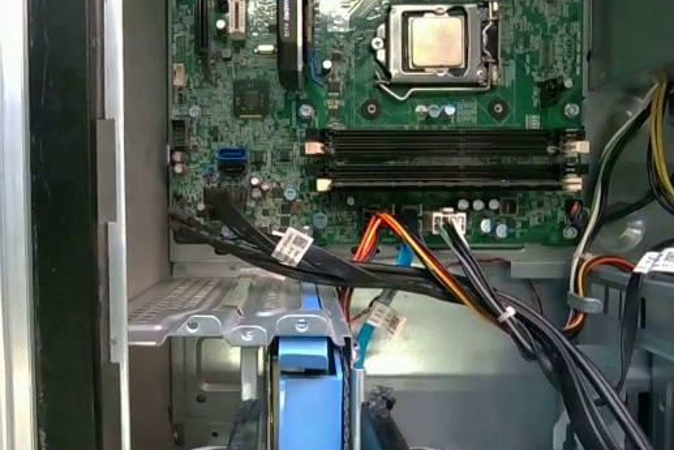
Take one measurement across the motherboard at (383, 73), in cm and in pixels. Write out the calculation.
True span ≈ 24.4 cm
Opposite edges: (172, 73), (582, 73)
Apparent span = 582 - 172 = 410 px
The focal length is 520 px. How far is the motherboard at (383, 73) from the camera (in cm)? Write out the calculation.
Distance = focal length · true span / apparent span = 520 · 24.4 / 410 = 30.9 cm
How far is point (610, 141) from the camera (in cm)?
30.1
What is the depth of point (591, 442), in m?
0.212
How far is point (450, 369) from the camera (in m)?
0.330
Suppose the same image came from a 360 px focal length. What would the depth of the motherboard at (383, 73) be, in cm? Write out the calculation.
Distance = focal length · true span / apparent span = 360 · 24.4 / 410 = 21.4 cm
